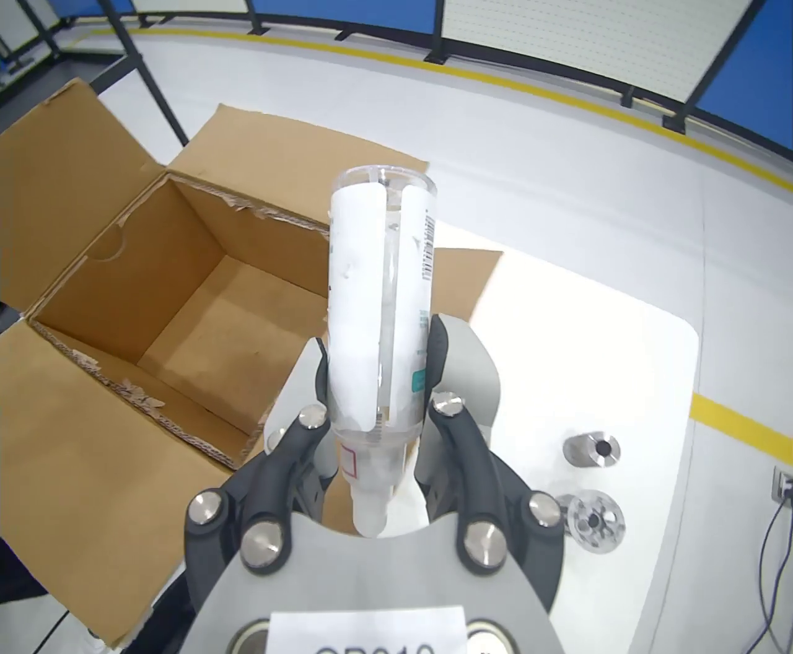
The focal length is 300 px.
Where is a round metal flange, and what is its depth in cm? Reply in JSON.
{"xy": [595, 519], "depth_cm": 28.5}
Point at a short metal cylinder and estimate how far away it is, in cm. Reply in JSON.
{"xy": [591, 448], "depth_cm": 30.8}
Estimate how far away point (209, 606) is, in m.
0.05
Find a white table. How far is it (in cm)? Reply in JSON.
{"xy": [588, 322], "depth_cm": 42.1}
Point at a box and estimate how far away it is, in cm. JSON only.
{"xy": [124, 272], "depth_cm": 37.1}
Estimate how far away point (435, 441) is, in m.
0.09
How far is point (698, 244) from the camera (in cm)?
122.0
